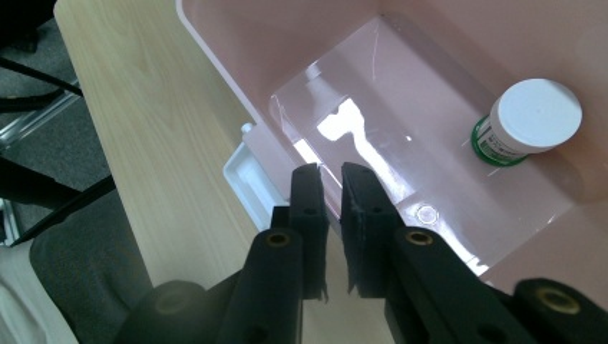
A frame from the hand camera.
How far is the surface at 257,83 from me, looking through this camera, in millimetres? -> 247 millimetres
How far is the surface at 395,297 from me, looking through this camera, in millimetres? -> 74 millimetres
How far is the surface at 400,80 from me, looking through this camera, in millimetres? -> 248 millimetres
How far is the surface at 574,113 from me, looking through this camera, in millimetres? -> 168 millimetres
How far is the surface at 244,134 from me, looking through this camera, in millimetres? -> 123 millimetres
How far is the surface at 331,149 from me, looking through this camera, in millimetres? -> 247 millimetres
